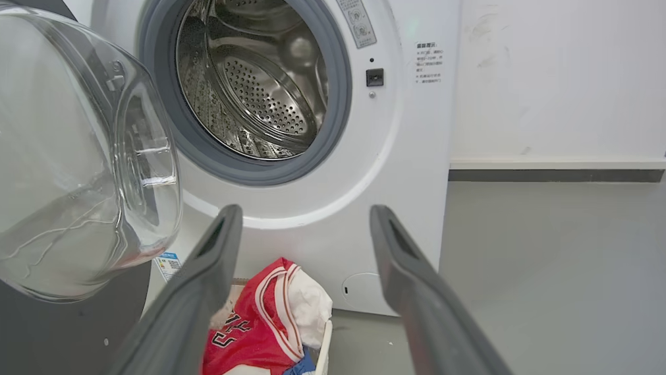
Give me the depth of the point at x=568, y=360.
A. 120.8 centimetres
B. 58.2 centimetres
B
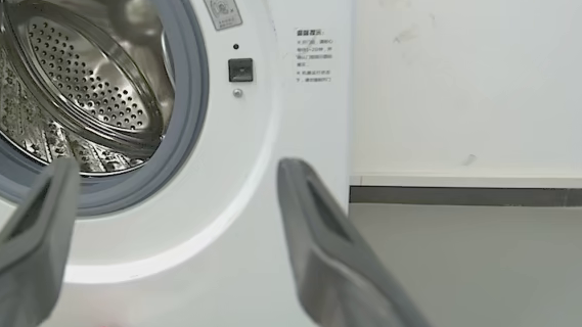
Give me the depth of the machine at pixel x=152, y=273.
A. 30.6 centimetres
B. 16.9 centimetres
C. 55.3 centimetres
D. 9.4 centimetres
C
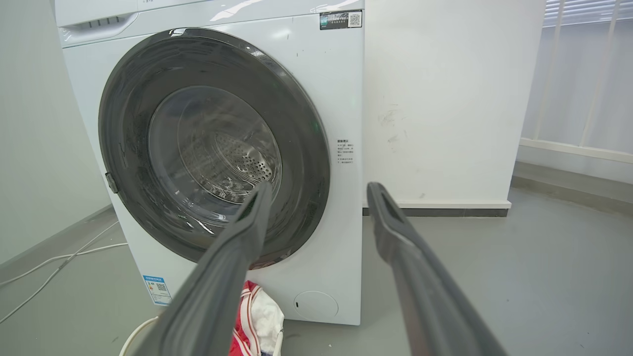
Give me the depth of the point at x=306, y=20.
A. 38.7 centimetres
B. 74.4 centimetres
A
